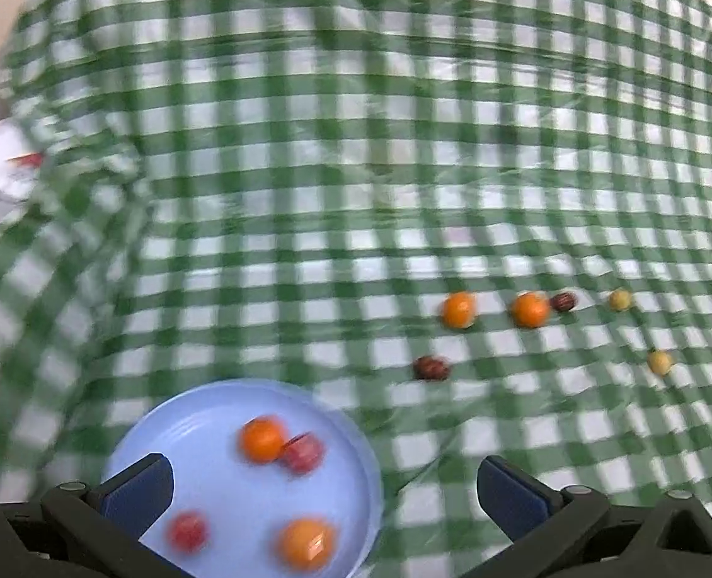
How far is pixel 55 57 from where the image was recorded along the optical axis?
17.40 inches

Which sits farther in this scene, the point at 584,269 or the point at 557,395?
the point at 584,269

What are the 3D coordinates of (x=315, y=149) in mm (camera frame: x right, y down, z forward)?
(-47, -173, 560)

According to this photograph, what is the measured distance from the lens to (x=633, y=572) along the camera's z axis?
0.179ft

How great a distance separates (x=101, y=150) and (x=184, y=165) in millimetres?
112

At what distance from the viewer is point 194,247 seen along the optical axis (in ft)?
1.745

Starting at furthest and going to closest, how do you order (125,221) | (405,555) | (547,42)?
1. (547,42)
2. (125,221)
3. (405,555)

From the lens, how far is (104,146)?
0.465m

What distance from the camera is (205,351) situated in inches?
16.38

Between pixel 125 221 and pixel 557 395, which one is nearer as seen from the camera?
pixel 557 395

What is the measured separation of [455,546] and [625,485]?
16.9 cm

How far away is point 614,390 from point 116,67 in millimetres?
662

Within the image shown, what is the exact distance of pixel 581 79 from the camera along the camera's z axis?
57.5 cm

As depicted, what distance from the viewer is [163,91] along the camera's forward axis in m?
0.495

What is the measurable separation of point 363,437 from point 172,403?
15.7cm

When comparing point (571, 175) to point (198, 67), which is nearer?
point (198, 67)

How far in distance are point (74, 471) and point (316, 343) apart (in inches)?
9.78

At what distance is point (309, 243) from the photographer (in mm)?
554

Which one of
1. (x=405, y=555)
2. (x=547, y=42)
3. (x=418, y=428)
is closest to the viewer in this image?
(x=405, y=555)

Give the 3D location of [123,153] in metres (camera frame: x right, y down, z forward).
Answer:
(-0.268, -0.166, 0.486)

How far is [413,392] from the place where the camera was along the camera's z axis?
40.3 cm

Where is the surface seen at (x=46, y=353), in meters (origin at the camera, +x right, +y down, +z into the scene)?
(-0.239, 0.044, 0.304)

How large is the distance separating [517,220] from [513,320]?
0.179 metres
